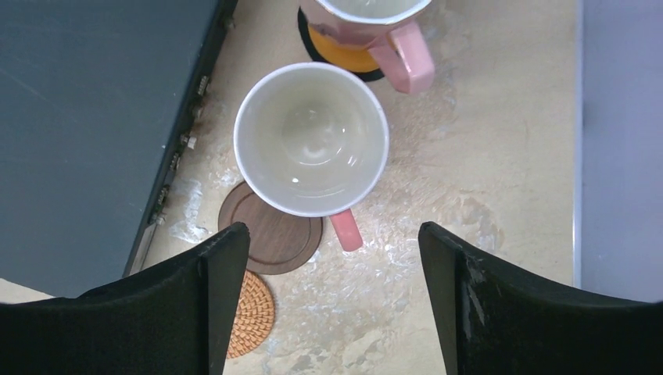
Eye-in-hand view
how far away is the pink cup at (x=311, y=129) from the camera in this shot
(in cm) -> 27.6
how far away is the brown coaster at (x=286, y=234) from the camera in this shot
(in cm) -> 29.8
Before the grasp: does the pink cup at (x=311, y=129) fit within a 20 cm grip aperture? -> yes
